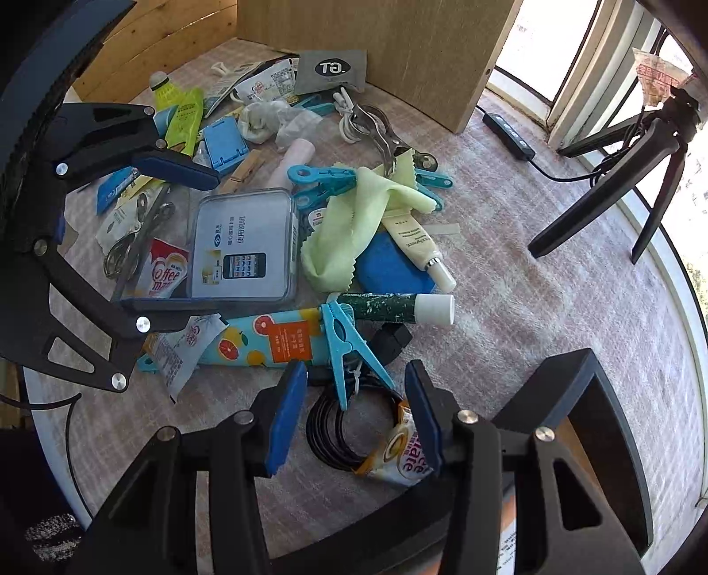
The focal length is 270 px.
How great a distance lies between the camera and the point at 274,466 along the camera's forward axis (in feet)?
0.214

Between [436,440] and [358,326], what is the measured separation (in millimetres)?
91

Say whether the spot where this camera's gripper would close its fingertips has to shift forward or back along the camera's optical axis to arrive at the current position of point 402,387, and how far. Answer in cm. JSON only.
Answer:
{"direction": "forward", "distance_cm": 2.2}

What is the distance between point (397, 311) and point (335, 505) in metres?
0.125

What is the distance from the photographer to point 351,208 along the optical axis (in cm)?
16.8

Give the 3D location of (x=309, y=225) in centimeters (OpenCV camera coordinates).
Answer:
(-2.9, -4.5, 16.8)

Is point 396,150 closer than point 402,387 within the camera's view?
No

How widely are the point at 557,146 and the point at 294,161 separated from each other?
0.282 meters

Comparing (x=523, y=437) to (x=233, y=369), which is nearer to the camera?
(x=523, y=437)

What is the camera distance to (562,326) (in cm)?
15.9

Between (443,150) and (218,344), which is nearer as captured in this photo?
(218,344)

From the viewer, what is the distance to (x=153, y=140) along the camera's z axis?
103mm

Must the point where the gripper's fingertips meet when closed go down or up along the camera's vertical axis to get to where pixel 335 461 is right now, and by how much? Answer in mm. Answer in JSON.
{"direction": "down", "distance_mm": 57}

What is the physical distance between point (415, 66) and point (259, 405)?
294 millimetres

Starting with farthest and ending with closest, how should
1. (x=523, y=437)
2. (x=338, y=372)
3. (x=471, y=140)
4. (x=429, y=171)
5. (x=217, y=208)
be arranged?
(x=471, y=140)
(x=429, y=171)
(x=217, y=208)
(x=338, y=372)
(x=523, y=437)

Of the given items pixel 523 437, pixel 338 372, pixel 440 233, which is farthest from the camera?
pixel 440 233

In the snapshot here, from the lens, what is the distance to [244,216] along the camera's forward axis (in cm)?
14.9

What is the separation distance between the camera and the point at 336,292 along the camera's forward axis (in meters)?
0.154

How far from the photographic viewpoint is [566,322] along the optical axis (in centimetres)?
16.0

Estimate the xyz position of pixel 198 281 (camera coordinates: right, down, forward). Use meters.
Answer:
(-0.096, -0.008, 0.148)

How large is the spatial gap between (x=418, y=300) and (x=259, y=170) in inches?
6.76

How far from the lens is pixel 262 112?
187 millimetres

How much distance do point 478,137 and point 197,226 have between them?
25.6cm

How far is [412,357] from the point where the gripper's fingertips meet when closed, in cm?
4.3

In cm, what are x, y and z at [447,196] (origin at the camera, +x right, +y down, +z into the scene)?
(7.1, -7.6, 19.2)

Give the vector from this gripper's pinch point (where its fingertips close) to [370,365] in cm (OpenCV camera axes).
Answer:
(0.6, -0.2, 0.2)

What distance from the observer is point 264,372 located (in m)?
0.156
